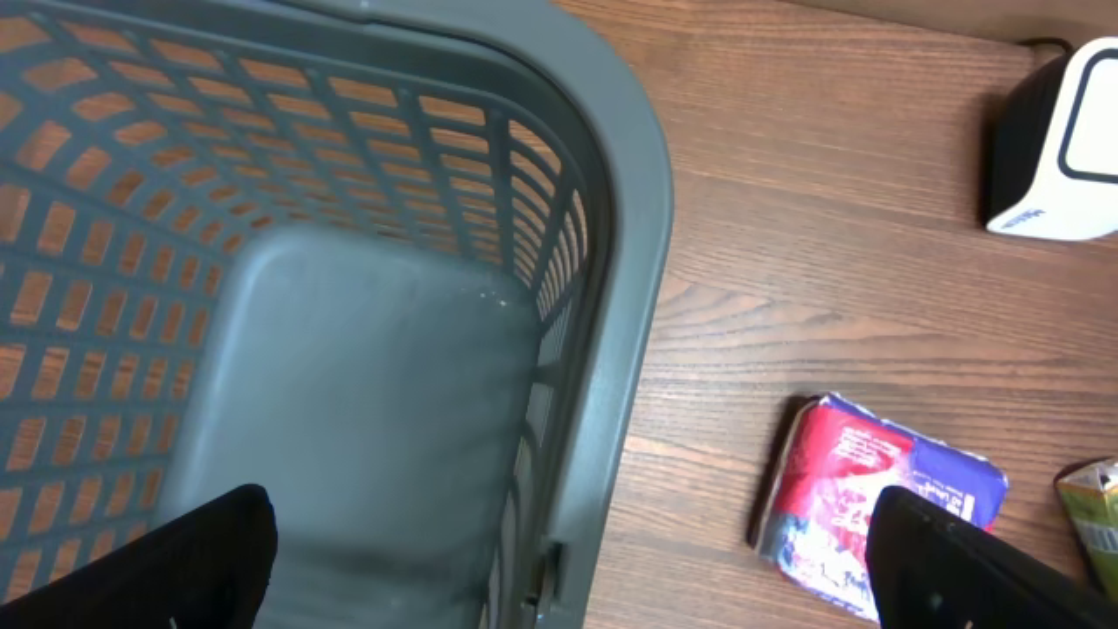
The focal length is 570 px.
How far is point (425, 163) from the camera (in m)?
0.263
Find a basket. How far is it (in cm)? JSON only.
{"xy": [610, 262], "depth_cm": 15.0}
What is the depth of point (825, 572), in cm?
36.3
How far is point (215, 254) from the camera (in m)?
0.391
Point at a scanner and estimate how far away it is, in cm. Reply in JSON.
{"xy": [1057, 149], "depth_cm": 38.5}
